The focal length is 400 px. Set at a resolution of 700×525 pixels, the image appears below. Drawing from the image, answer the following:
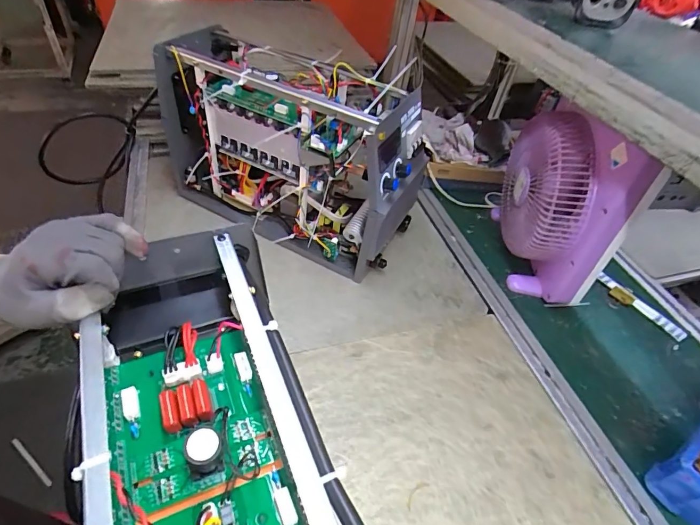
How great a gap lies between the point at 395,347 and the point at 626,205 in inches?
15.67

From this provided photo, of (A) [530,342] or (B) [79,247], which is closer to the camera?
(B) [79,247]

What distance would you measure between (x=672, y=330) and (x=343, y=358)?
623 millimetres

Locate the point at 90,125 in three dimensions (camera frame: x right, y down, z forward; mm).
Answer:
(-622, -328, 918)

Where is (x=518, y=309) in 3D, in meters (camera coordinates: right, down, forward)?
(0.313, 0.087, 0.757)

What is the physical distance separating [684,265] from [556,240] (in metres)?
0.44

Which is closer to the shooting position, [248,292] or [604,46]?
[248,292]

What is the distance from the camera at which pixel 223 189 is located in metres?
0.82

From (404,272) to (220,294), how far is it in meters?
0.46

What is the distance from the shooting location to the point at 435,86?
4.590 ft

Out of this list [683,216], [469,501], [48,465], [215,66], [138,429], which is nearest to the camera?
[138,429]

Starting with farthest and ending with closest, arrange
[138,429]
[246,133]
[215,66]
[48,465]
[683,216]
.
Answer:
[48,465]
[683,216]
[246,133]
[215,66]
[138,429]

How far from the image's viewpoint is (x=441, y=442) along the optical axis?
0.56m

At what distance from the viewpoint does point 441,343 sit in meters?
0.68

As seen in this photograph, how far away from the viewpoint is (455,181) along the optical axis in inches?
38.38

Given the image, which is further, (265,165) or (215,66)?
(265,165)

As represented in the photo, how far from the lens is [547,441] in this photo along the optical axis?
58.2 centimetres

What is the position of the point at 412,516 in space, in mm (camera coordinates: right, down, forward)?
(76, 315, 496)

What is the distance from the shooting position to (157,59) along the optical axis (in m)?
0.69

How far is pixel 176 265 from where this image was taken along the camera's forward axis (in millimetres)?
379

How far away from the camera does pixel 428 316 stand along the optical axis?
0.71m

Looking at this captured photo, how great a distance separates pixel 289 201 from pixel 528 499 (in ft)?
1.99

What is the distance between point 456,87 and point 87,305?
1343mm
